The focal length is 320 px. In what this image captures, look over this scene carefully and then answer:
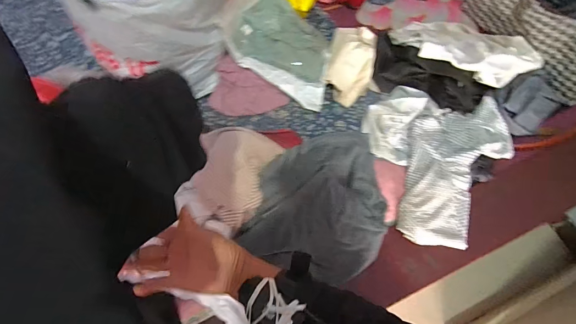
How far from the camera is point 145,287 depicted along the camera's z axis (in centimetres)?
39.9

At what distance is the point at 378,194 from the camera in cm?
63.7

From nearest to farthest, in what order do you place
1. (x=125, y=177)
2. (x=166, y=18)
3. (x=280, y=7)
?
1. (x=125, y=177)
2. (x=166, y=18)
3. (x=280, y=7)

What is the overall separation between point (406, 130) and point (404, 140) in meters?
0.025

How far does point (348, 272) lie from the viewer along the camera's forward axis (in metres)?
0.599

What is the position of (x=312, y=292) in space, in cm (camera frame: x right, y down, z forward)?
(2.6, 14.1, 34.4)

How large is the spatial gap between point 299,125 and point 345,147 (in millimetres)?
139

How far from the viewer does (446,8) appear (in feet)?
3.130

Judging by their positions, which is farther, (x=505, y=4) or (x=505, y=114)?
(x=505, y=4)

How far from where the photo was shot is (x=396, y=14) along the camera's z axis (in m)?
0.965

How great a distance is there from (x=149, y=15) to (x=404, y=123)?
1.760 feet

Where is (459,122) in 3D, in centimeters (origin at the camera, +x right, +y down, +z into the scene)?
(39.6, -9.2, 73.7)

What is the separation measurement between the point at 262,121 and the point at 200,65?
18.1 centimetres

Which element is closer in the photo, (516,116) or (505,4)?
(516,116)

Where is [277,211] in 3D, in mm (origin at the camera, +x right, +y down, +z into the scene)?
(-20, 93, 598)

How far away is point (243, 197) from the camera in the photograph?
1.884 ft

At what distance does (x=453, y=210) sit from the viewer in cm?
64.6

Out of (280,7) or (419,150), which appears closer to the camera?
(419,150)

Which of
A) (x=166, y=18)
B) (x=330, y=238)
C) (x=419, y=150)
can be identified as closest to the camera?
(x=166, y=18)

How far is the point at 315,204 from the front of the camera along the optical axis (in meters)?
0.599

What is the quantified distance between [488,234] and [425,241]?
129mm

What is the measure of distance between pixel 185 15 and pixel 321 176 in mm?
373

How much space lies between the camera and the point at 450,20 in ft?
3.081
